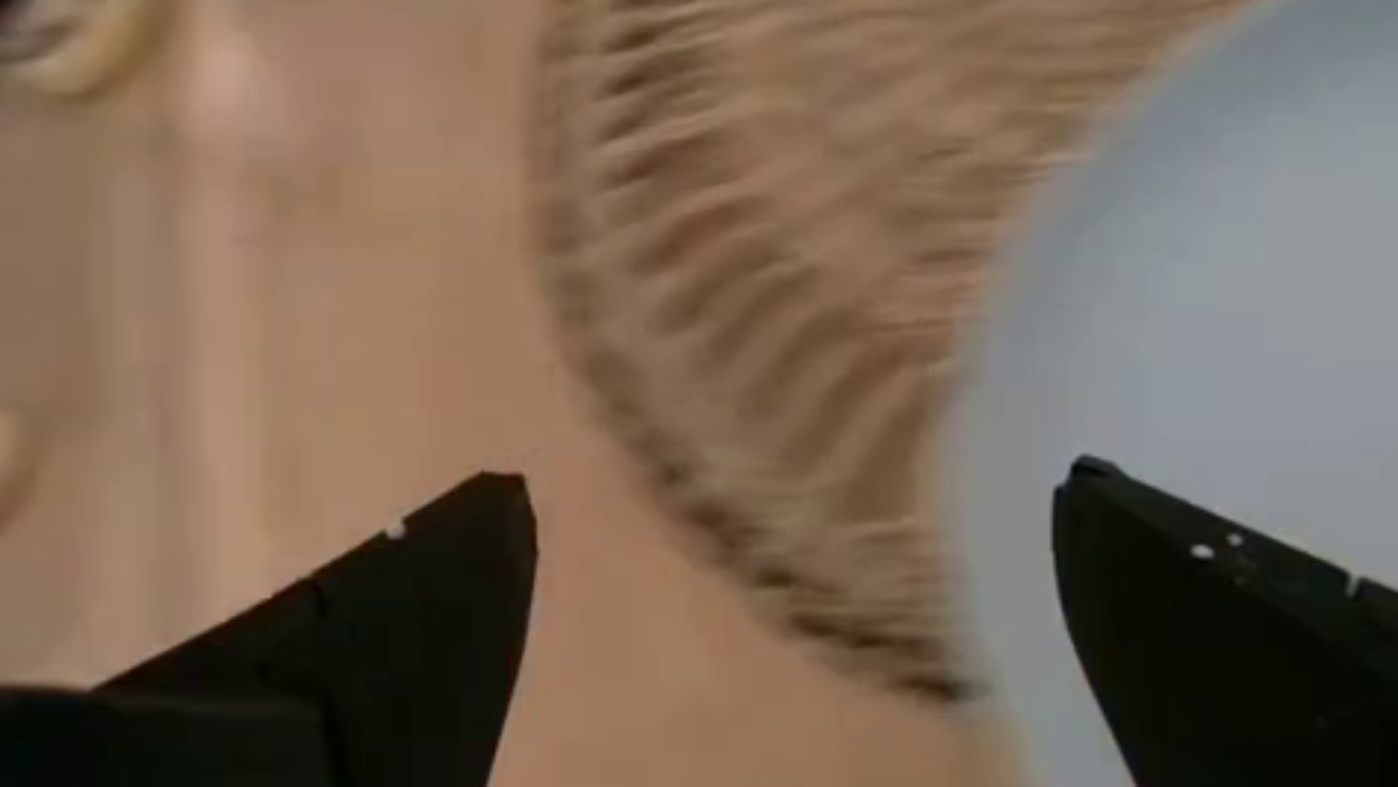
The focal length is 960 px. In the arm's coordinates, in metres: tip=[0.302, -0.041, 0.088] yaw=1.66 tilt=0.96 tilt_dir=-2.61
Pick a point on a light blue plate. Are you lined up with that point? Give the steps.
Light blue plate: at (1316, 322)
Spot straight below the gripper: (963, 596)
Gap right in the image ≈ 0.061 m
Gap up in the image ≈ 0.041 m
Image right, in the arm's axes = (cos(yaw), sin(yaw)) = (cos(1.66), sin(1.66)) = (-0.089, 0.996)
Image up, in the arm's axes = (-sin(yaw), cos(yaw)) = (-0.996, -0.089)
Move = gap right × image right + gap up × image up = 0.061 × (-0.089, 0.996) + 0.041 × (-0.996, -0.089) = (-0.046, 0.057) m
Goal = tip + move = (0.302, -0.041) + (-0.046, 0.057) = (0.256, 0.016) m
Distance to move = √((-0.046)² + 0.057²) = 0.073 m
Lined up (within 0.02 m)? 0.073 ≥ 0.02, so no
